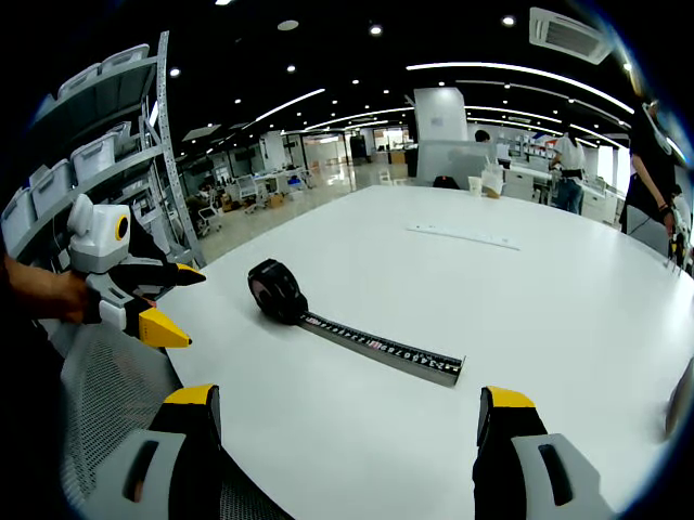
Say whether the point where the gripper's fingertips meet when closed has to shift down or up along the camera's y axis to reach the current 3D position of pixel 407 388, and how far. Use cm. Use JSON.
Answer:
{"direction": "down", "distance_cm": 5.4}

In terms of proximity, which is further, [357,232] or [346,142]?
[346,142]

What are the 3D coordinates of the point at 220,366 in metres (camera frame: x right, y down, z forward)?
(-0.174, 0.123, 0.257)

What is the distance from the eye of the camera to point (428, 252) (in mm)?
450

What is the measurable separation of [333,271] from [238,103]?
4.360 meters

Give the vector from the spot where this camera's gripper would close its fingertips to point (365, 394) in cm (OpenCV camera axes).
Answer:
(1.2, 5.9, 8.5)

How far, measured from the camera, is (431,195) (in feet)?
2.838

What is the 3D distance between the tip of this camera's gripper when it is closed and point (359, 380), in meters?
0.113

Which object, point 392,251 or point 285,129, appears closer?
point 392,251

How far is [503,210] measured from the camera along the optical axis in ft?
2.161

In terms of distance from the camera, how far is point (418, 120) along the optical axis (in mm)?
3980

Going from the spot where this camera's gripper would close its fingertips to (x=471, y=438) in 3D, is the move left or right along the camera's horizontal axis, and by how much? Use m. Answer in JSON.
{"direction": "right", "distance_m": 0.106}

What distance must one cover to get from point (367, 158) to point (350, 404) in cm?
528.7

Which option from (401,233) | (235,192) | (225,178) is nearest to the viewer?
(401,233)

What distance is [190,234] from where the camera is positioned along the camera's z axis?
2.771 feet

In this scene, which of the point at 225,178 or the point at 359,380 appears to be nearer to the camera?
the point at 359,380

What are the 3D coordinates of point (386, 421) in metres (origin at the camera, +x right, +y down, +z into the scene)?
(0.034, 0.137, 0.181)

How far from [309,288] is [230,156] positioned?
5645 millimetres

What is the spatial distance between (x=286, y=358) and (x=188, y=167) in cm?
580.8

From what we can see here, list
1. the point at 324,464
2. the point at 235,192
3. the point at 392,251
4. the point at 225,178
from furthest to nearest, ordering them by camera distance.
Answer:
the point at 225,178 > the point at 235,192 > the point at 392,251 > the point at 324,464

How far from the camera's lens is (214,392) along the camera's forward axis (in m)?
0.087

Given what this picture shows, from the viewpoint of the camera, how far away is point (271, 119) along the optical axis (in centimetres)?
417.9

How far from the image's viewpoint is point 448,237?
1.644ft

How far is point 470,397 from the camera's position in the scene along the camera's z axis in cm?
18.5

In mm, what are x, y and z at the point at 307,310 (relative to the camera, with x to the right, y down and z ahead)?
(-62, 51, 331)

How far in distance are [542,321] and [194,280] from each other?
1.591 ft

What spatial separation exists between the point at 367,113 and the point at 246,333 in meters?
5.684
